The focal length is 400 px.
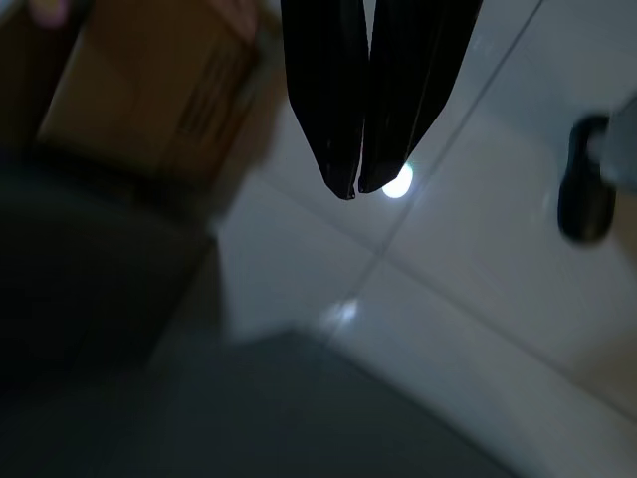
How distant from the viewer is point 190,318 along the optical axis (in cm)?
80.7

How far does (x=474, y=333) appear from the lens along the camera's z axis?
2.061 ft

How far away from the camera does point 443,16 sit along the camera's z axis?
6.2cm

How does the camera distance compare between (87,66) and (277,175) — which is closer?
(87,66)

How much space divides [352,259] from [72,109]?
44.9 cm

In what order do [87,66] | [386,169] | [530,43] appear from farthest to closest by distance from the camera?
1. [530,43]
2. [87,66]
3. [386,169]

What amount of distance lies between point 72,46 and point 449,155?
20.83 inches

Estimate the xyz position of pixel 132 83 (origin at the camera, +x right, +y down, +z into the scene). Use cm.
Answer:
(-22.9, -20.0, 48.1)

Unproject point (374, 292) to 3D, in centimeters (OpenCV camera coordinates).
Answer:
(9.4, 7.8, 66.7)

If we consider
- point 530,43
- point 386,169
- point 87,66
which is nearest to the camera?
point 386,169

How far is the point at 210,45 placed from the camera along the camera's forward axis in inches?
21.62

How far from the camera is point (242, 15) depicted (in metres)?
0.558

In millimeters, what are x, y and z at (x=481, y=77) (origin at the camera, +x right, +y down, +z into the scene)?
(258, -268, 621)

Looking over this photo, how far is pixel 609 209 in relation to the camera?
572mm

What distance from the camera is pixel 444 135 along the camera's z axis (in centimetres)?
64.0

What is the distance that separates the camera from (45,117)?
431 mm

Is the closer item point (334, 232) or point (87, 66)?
point (87, 66)

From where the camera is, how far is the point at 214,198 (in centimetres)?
76.9

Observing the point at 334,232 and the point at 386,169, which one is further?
the point at 334,232

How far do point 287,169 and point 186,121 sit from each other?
194 mm

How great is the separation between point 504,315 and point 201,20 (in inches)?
24.10

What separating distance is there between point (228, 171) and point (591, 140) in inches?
23.38

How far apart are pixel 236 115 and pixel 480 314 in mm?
530
